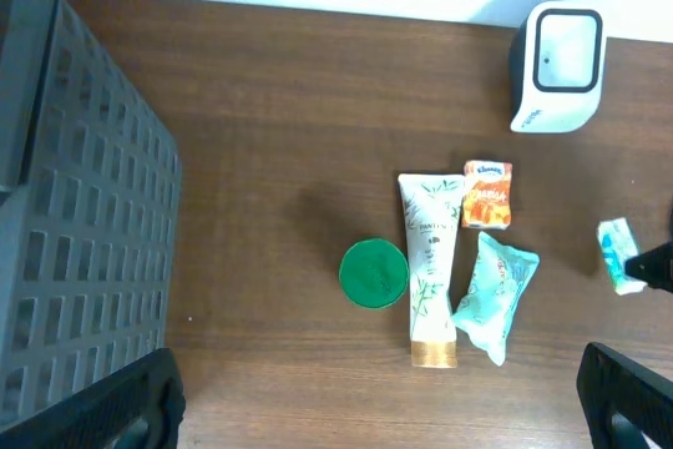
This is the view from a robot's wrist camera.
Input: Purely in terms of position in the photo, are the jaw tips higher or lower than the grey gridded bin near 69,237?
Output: The jaw tips are lower in the photo.
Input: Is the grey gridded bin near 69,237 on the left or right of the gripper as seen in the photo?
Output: Left, that's it.
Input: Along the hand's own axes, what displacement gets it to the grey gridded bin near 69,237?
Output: Move 20.0 cm to the left, 4.7 cm down and 15.4 cm forward.
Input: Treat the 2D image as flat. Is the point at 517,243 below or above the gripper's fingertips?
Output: In the 2D image, the point at 517,243 is above the gripper's fingertips.
